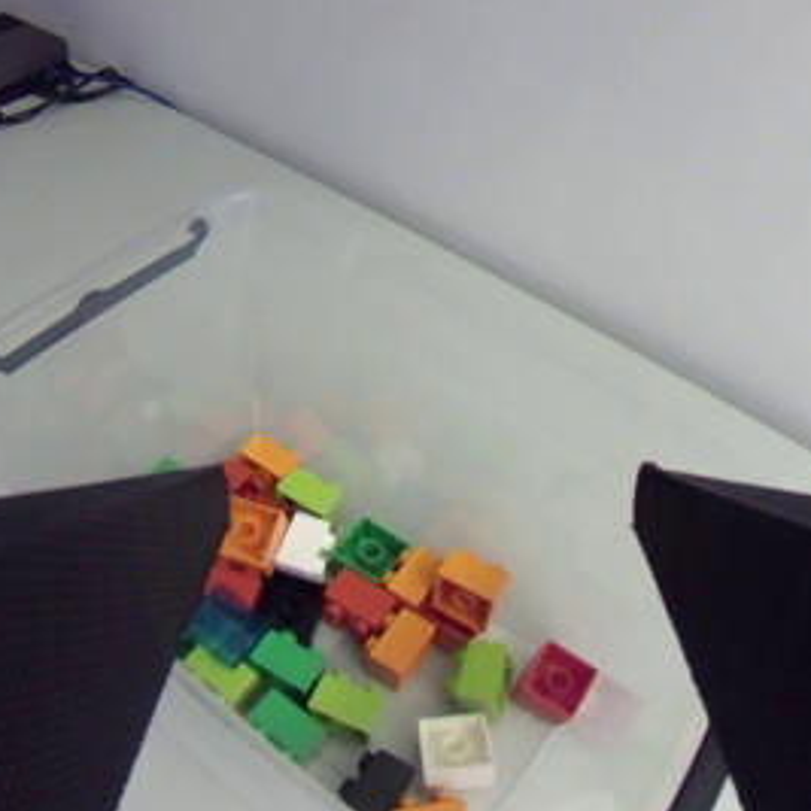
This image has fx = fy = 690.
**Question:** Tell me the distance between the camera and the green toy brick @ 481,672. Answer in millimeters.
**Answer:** approximately 297 mm

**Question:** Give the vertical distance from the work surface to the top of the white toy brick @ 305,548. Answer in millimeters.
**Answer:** approximately 35 mm

